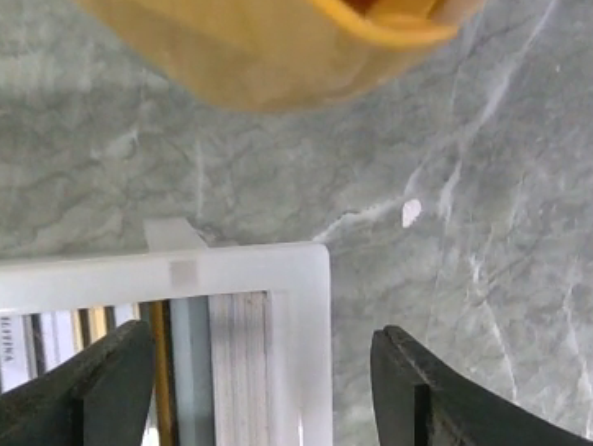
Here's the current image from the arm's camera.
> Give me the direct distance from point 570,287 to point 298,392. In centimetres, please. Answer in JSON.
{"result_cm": 16.5}
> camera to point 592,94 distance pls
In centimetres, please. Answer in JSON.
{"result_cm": 26.0}
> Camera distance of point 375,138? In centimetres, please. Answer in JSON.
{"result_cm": 23.9}
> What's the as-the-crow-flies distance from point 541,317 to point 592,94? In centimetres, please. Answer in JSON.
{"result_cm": 9.2}
